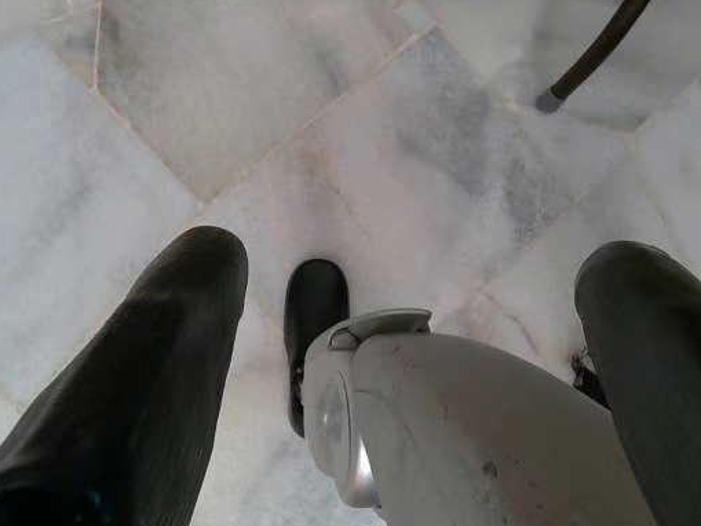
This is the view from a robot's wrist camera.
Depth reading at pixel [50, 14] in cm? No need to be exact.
Roughly 60 centimetres.
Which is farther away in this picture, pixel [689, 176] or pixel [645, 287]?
Pixel [689, 176].
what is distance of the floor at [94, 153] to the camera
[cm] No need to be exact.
Roughly 61 centimetres.
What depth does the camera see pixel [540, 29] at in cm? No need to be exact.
Roughly 64 centimetres.
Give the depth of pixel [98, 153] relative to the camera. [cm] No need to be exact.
Roughly 61 centimetres.
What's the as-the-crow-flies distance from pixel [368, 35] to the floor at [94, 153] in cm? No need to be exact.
Roughly 33 centimetres.
